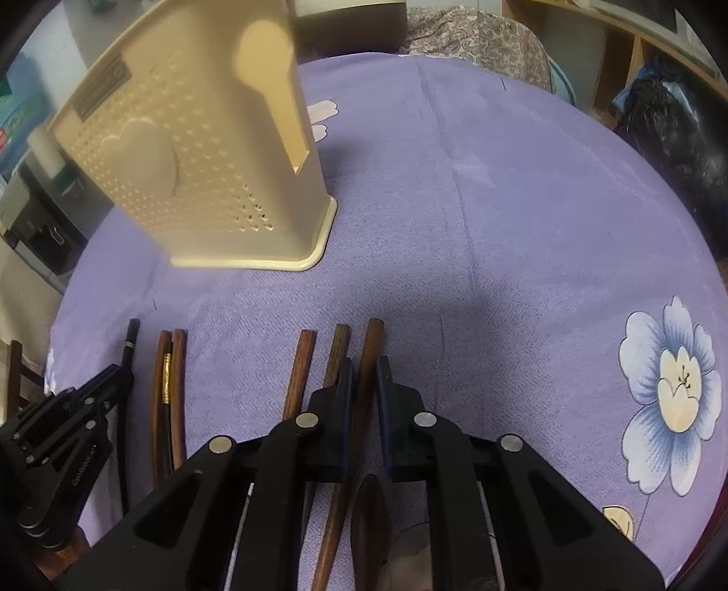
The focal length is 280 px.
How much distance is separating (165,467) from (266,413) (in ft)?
0.261

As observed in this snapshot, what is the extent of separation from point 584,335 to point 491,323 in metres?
0.057

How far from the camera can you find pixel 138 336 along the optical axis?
6.21 inches

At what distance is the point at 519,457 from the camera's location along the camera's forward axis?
0.056 m

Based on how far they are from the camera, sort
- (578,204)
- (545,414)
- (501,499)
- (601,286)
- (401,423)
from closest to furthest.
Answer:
(501,499) → (401,423) → (545,414) → (601,286) → (578,204)

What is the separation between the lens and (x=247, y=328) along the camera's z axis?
149mm

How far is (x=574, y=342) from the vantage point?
0.115m

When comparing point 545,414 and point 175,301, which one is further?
point 175,301

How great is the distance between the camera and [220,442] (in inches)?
2.48

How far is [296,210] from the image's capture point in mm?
134

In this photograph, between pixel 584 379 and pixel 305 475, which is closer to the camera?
pixel 305 475

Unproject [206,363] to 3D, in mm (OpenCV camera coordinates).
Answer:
(-91, 40, 142)

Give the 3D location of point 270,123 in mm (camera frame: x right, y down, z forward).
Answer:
(-37, -68, 92)

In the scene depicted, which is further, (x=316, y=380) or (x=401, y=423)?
(x=316, y=380)

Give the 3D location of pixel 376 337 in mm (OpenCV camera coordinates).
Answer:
(6, 20, 132)

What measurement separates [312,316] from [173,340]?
9.4cm

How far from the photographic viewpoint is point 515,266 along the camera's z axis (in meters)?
0.141

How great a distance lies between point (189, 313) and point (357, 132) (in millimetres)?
205

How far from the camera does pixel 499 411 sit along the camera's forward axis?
109 millimetres

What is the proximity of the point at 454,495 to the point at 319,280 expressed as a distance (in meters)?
0.129

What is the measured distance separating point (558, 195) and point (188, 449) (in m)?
0.293

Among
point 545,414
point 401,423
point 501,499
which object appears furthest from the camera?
point 545,414

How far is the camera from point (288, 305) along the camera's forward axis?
152 millimetres
